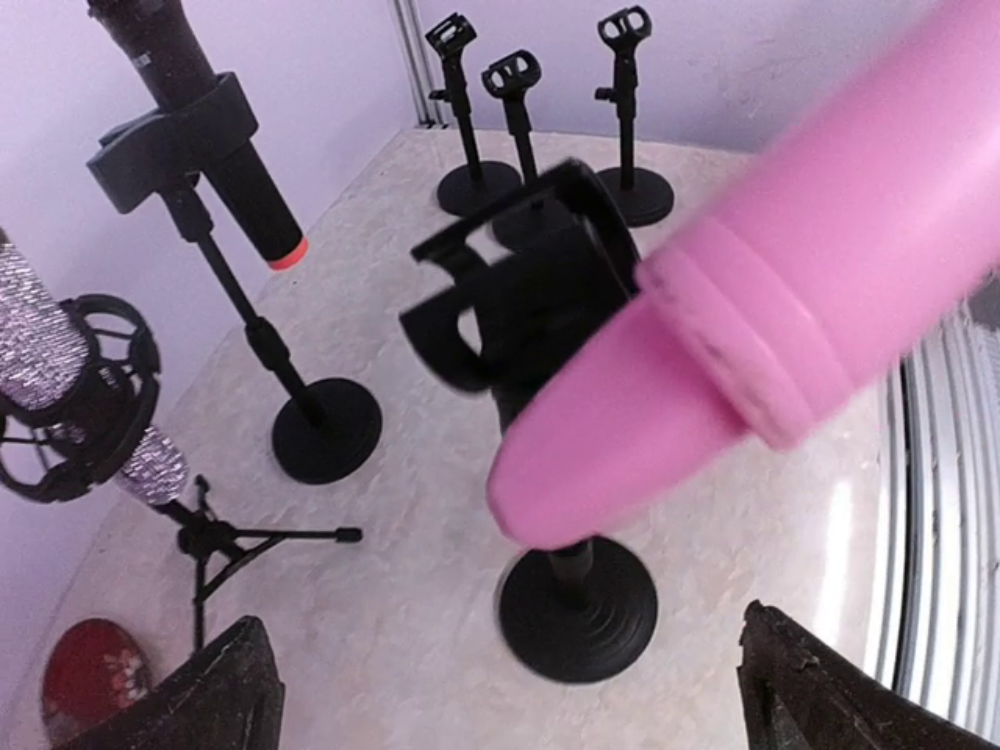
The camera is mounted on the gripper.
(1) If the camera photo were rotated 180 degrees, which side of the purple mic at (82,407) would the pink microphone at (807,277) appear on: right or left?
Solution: left
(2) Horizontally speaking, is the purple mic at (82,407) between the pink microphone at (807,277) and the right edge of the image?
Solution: no
